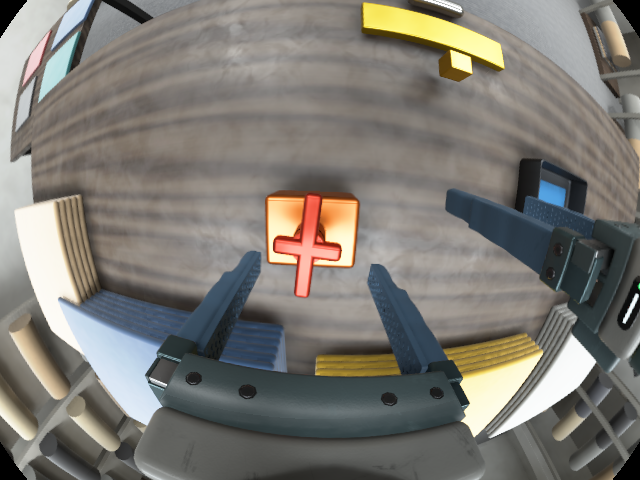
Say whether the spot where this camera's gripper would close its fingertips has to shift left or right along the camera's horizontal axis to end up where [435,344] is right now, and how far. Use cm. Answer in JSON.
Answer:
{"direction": "right", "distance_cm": 5.4}

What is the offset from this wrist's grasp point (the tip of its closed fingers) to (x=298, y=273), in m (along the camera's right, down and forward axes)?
(-0.014, 0.007, 0.018)

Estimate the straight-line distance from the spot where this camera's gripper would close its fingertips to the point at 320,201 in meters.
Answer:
0.050

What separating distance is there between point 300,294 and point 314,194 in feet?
0.278

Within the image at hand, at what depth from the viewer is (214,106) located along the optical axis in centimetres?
23.9

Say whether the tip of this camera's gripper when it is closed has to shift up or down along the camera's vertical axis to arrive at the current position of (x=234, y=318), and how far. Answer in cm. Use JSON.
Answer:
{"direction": "down", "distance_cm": 1.9}

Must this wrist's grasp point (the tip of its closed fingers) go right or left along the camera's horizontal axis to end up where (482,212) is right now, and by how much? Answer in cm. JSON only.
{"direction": "right", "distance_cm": 9.1}

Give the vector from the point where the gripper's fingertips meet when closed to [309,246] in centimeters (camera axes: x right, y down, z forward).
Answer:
(-0.5, -1.6, 1.0)

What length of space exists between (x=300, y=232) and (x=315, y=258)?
24 mm

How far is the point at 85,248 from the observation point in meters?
0.293

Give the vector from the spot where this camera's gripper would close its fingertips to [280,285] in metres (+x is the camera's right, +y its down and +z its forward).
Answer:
(-0.052, 0.043, 0.144)

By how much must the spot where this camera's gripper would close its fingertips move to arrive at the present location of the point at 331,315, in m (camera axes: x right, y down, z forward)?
(0.020, 0.091, 0.158)

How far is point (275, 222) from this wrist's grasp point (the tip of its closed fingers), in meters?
0.079

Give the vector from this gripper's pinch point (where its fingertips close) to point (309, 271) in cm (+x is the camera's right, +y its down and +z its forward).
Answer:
(-0.5, 0.5, 1.7)

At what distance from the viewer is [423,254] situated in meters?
0.292

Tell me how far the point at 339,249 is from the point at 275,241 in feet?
0.167

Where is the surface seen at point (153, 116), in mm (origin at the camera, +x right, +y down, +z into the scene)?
(-247, -183, 239)

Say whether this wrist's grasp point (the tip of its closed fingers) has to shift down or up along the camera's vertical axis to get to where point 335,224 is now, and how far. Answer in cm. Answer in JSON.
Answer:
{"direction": "up", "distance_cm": 3.6}

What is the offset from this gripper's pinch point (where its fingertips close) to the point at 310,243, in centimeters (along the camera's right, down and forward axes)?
(-0.4, -1.8, 1.0)

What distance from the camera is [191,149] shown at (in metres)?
0.257
